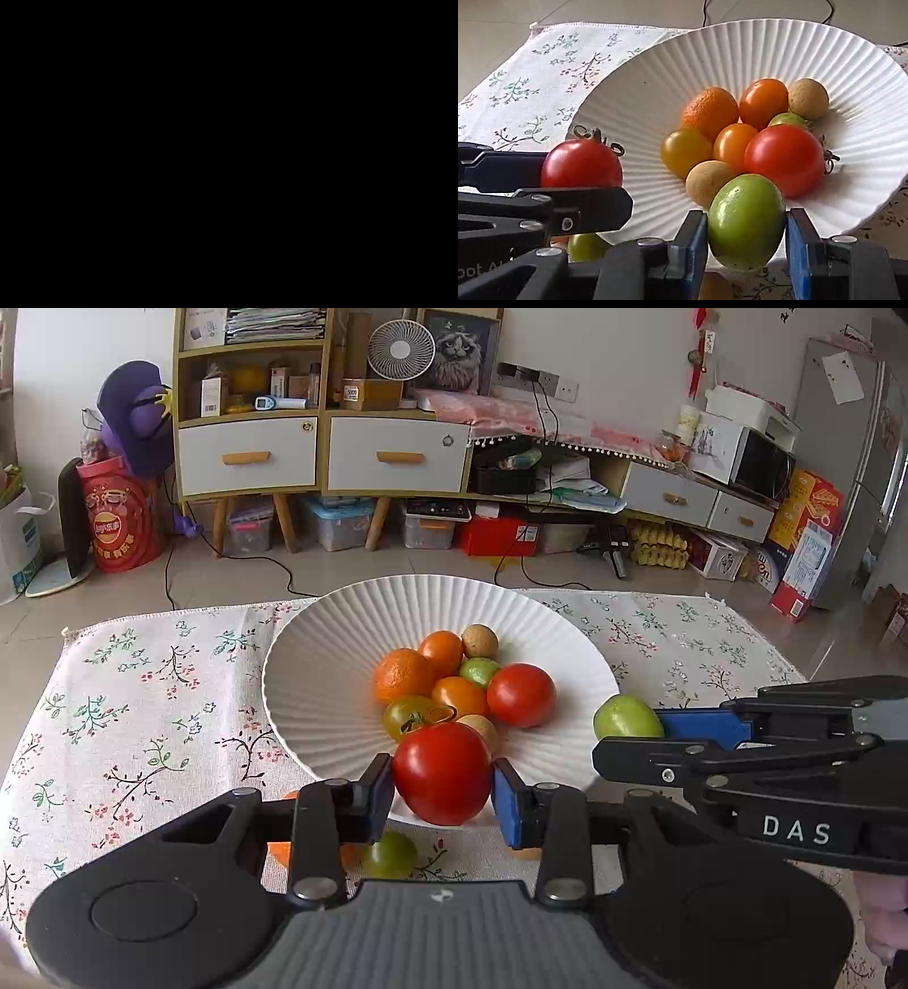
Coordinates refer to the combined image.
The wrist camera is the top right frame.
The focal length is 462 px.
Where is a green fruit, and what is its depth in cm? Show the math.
Pixel: (746, 223)
Edge pixels: (746, 174), (746, 271)
Size in pixels = 271 - 174 = 97 px
Physical size: about 3.0 cm
Distance from the camera = focal length * physical size / size in pixels = 462 * 3.0 / 97 = 14.3 cm
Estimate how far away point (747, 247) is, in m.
0.13
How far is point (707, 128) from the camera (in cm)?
27.0
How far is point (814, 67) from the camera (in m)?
0.31
